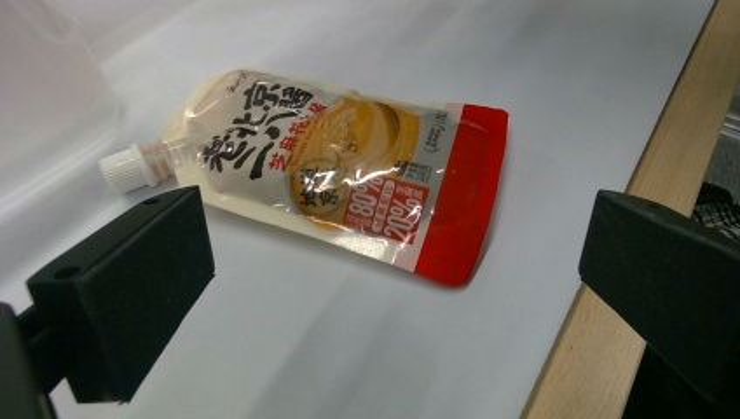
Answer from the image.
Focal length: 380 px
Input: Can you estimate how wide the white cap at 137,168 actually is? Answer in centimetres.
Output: 1.6
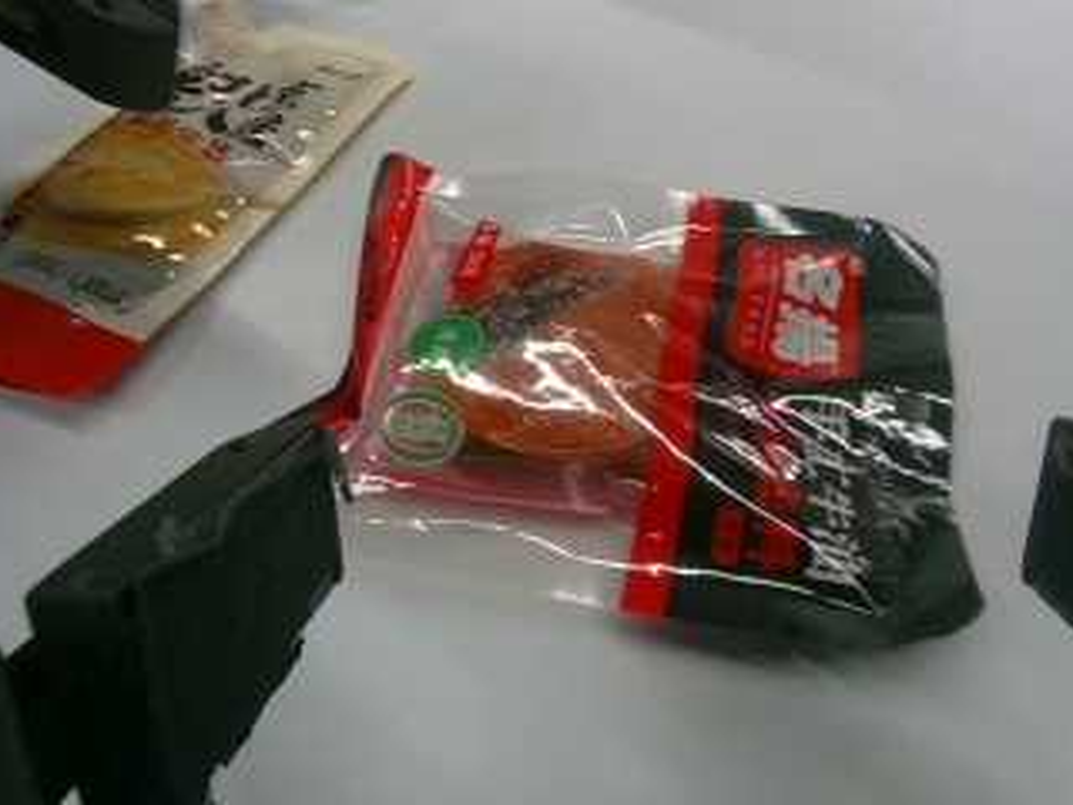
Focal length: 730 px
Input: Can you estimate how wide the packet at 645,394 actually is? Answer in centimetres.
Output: 13.5
